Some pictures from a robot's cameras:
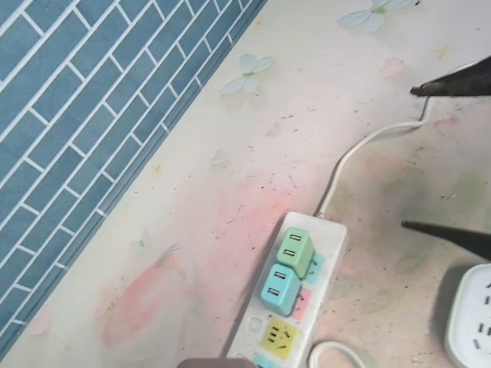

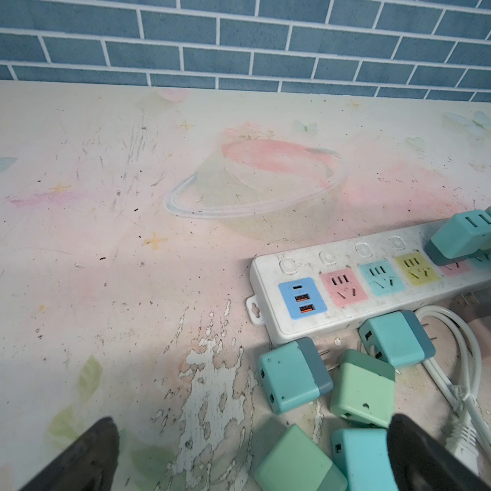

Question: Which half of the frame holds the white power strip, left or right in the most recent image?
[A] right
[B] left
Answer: [A] right

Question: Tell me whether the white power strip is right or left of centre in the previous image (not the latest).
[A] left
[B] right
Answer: [B] right

